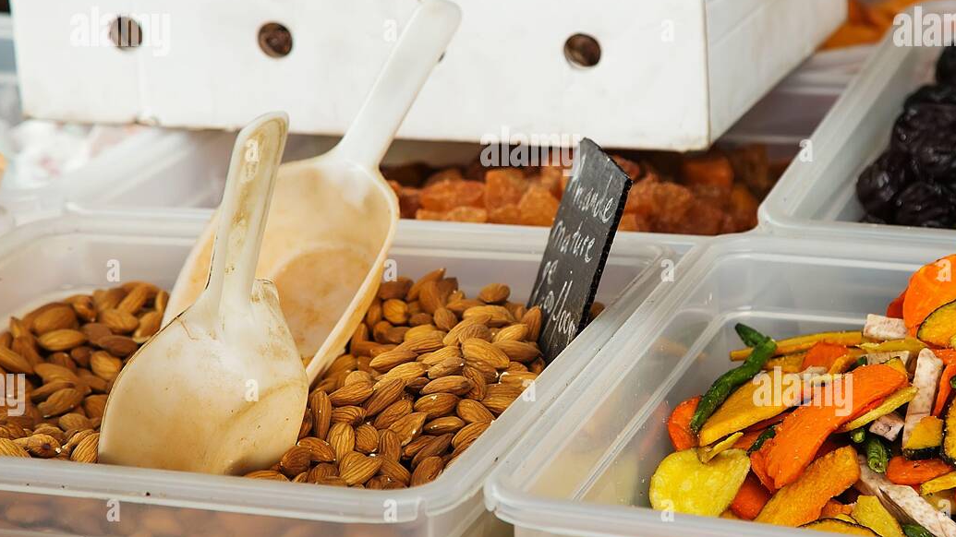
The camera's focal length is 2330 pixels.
Between point (904, 171) and point (509, 377), the one that lies farther from the camera is point (904, 171).
The distance between the lens and the cream plastic scoop at (339, 207) is 1.22 m.
Point (546, 174) sits 1.35 m from the camera.
Relative to the camera, point (360, 159) sits at a depth of 1.22 m.
